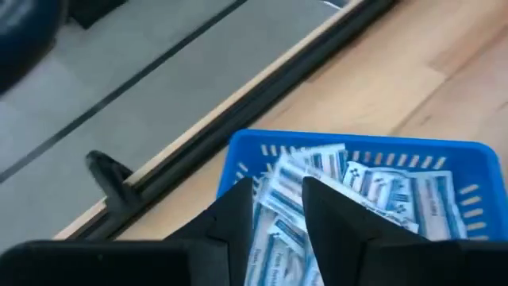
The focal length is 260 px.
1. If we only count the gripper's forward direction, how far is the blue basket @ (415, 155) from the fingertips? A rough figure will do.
5cm.
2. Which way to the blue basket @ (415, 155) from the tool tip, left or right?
Right.
